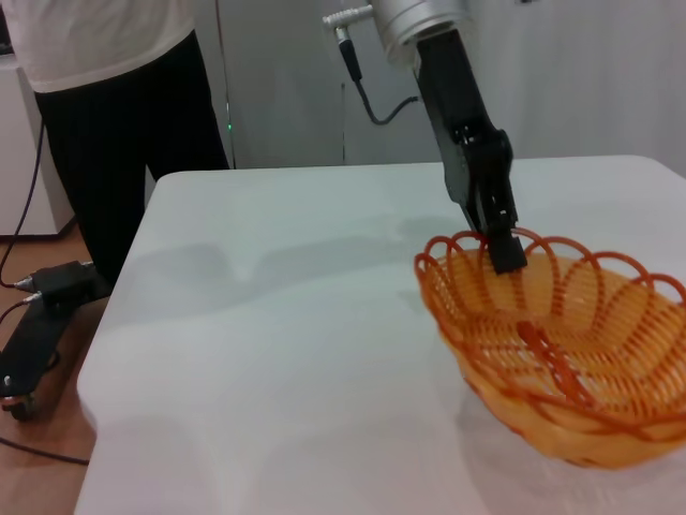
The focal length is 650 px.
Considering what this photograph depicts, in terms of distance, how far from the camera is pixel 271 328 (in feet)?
1.585

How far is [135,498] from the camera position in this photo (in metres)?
0.343

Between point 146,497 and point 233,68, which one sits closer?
point 146,497

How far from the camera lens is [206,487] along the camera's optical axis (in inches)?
13.81

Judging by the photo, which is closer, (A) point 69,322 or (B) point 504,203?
(B) point 504,203

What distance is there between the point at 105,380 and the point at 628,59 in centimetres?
86.6

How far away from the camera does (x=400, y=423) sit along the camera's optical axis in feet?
1.309

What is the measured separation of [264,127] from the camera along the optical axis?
189.1 centimetres

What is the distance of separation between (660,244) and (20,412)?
127.9 cm

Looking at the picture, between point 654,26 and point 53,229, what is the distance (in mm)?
1779

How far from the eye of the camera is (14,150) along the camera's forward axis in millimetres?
1863

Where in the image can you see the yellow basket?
[557, 343]

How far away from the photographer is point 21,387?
135.0 cm

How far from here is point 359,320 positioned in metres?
0.497

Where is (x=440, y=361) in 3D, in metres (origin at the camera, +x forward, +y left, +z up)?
(0.455, -0.063, -0.071)

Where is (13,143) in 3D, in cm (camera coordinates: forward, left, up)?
(184.9, 95.0, 32.8)

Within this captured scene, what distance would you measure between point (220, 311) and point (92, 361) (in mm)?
98

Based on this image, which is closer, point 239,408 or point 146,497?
point 146,497
